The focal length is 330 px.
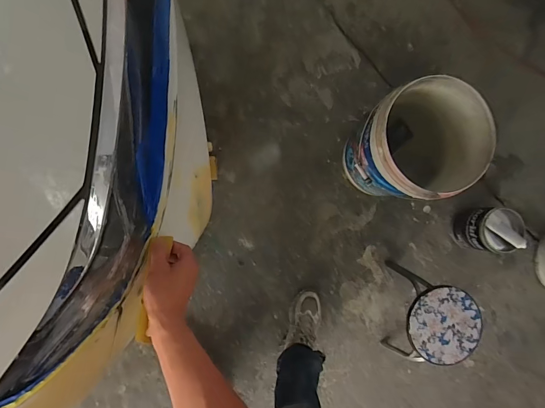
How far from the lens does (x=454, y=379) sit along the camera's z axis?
121.2 cm

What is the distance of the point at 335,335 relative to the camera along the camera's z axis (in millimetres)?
1137

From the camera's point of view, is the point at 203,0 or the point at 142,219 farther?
the point at 203,0

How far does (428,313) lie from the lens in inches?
38.10

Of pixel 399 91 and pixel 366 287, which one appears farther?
pixel 366 287

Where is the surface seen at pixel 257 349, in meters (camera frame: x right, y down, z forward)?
(-0.050, 0.491, 1.109)

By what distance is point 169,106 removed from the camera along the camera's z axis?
1.718 ft

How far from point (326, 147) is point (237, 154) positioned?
305 millimetres

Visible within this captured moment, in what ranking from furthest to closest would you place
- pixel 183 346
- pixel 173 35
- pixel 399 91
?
1. pixel 399 91
2. pixel 173 35
3. pixel 183 346

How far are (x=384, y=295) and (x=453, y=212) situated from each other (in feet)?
1.277

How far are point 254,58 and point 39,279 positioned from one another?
994 millimetres

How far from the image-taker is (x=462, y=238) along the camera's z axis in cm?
117.1

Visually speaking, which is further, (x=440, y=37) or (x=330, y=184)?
(x=440, y=37)

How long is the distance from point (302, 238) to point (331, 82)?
550mm

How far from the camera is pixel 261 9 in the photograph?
1.122m

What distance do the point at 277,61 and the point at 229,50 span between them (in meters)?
0.169

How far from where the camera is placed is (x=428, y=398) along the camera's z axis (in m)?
1.199

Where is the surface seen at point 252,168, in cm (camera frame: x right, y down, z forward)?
(-6.9, -12.2, 111.7)

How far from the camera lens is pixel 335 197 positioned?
1124 millimetres

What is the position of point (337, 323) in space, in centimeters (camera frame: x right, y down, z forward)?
(22.5, 41.5, 114.4)

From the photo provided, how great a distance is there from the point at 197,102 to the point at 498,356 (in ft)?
4.438

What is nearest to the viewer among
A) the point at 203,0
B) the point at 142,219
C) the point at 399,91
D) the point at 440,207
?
the point at 142,219

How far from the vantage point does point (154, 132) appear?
504 millimetres
